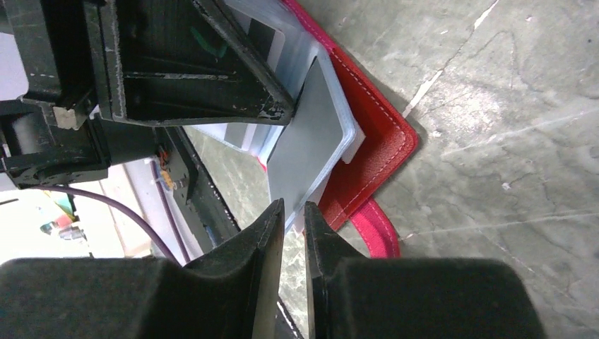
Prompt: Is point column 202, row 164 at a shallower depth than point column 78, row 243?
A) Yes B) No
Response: A

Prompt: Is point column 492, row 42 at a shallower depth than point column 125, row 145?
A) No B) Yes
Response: B

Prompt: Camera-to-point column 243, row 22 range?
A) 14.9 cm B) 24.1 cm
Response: A

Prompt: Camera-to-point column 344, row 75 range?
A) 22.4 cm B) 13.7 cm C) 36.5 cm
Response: B

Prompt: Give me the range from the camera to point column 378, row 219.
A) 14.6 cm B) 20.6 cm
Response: A

